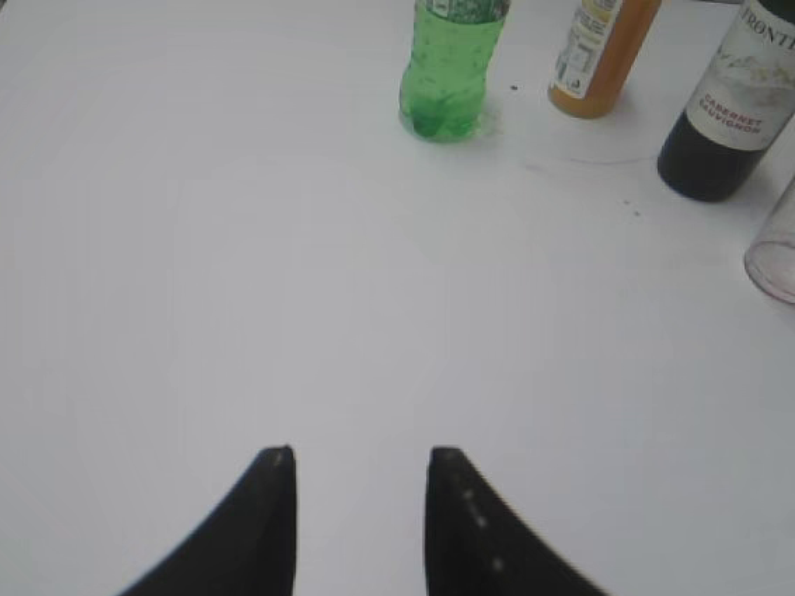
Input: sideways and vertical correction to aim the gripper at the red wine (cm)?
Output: 21.4 right / 4.7 up
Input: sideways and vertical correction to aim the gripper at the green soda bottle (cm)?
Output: 5.8 right / 8.7 up
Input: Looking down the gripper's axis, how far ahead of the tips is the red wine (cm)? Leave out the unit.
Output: 30.5
